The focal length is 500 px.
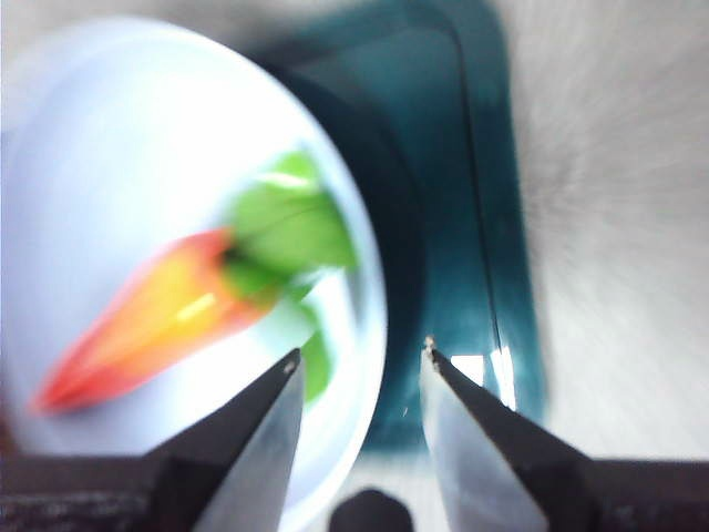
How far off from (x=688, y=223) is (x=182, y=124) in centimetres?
16.6

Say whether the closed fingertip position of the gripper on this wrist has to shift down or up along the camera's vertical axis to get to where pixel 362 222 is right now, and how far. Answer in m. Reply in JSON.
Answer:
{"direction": "up", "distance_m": 0.042}

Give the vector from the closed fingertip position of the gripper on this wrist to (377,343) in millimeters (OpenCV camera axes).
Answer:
(3, -7, 23)

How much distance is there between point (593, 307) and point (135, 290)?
5.74 inches

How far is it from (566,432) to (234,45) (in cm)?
17.4

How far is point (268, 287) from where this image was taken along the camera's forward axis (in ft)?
0.498

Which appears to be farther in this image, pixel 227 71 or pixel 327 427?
pixel 327 427

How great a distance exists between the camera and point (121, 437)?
22.5cm

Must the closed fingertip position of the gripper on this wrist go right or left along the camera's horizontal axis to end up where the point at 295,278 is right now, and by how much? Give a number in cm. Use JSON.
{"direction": "left", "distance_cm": 2.1}

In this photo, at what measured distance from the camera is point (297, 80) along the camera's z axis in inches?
6.78

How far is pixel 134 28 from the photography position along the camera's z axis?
0.515 feet

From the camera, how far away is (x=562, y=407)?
160 mm

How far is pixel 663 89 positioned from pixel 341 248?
3.78 inches

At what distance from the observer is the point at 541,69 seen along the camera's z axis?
0.472ft

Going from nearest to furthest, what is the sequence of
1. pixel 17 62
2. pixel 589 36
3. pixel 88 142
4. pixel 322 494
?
pixel 589 36 → pixel 322 494 → pixel 88 142 → pixel 17 62

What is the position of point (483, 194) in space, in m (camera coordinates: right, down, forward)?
(0.037, -0.022, 0.154)

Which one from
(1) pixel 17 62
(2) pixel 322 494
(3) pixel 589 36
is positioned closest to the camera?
(3) pixel 589 36

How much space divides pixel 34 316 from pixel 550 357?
21.8cm

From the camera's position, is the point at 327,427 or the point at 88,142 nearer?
the point at 327,427

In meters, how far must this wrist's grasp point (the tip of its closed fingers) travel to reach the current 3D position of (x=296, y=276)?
0.041

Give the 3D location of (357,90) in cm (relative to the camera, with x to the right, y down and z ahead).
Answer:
(-0.2, -5.7, 16.4)

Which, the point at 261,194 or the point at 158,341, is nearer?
the point at 261,194

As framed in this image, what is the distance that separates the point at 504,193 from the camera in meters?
0.152

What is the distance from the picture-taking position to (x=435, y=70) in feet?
0.495

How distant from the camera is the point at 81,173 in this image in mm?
207

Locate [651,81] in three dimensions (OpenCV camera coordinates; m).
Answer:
(0.077, -0.049, 0.134)

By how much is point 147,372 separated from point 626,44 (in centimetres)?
19.5
